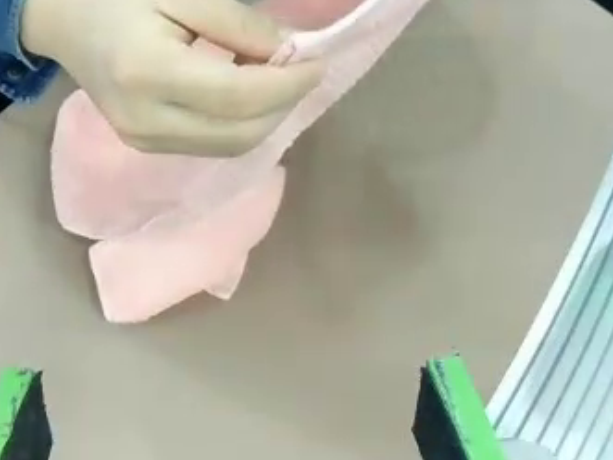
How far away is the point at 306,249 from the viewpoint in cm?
68.0

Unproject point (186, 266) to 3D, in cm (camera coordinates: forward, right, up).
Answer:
(63.8, -11.5, -3.5)

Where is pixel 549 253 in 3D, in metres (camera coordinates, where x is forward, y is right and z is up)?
(0.732, 0.276, -0.028)

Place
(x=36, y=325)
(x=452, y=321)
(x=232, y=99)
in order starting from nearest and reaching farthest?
(x=232, y=99), (x=36, y=325), (x=452, y=321)

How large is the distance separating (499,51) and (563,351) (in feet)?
1.339

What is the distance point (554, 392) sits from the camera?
811 mm

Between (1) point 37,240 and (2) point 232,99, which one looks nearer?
(2) point 232,99

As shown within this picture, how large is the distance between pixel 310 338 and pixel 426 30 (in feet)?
1.501

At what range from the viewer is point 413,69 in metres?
0.822

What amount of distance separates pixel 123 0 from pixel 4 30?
0.084m

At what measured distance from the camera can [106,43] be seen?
0.310m

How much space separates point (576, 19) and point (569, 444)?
609 millimetres

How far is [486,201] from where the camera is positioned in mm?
749

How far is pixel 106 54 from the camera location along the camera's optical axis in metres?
0.309

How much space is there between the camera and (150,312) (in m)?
0.614

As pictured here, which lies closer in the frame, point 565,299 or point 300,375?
point 300,375

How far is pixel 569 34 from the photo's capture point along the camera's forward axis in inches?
36.14

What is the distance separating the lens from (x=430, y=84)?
816 millimetres

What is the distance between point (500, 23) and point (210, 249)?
1.780 feet

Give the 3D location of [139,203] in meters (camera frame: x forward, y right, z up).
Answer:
(0.656, -0.166, 0.026)

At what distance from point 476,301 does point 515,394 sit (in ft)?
0.627

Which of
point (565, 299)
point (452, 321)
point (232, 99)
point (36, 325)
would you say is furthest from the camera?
point (565, 299)

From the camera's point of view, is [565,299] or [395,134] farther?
[565,299]
